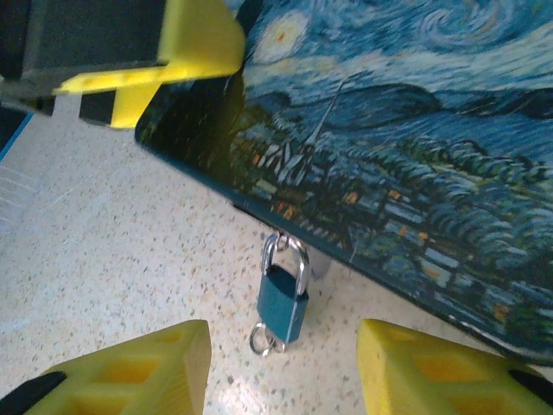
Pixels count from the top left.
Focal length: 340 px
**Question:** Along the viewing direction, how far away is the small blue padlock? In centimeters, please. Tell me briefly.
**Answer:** About 13.8 centimeters.

